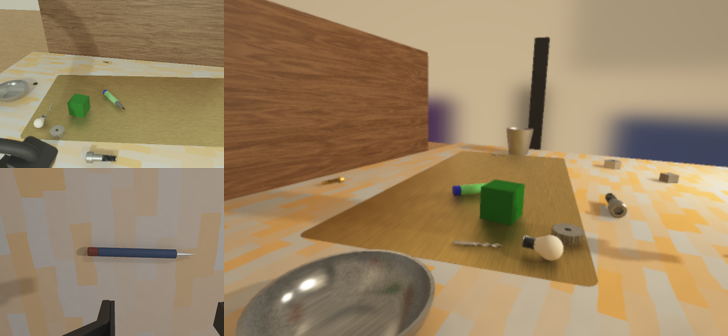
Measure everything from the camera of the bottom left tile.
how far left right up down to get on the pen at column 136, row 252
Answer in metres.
0.007 m left and 0.005 m up

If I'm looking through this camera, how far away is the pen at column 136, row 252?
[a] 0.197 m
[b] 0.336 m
a

